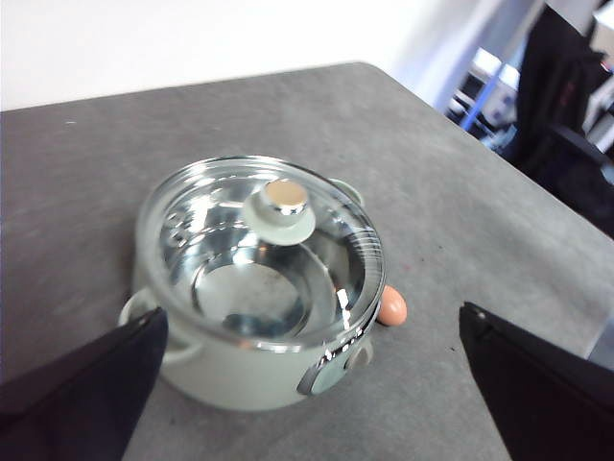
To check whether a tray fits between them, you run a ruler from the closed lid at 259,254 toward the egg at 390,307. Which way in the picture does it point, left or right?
right
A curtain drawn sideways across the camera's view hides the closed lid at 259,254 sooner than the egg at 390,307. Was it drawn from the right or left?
left
